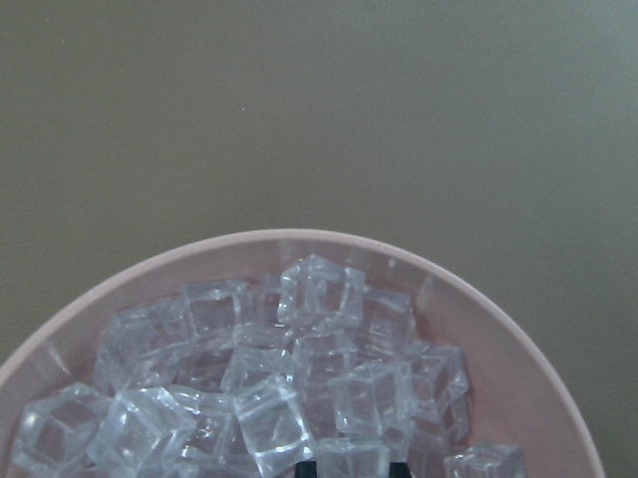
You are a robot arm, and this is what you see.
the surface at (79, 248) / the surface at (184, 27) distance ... 5.2 in
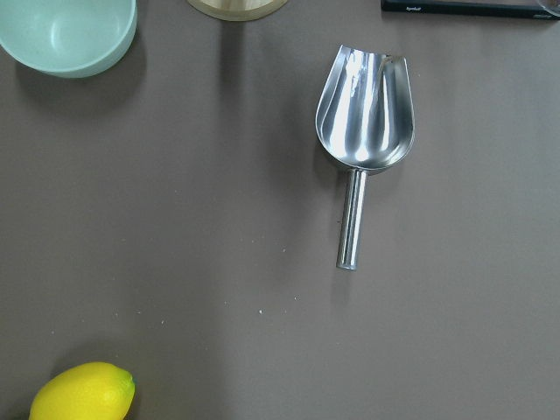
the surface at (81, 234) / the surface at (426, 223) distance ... 13.9 in
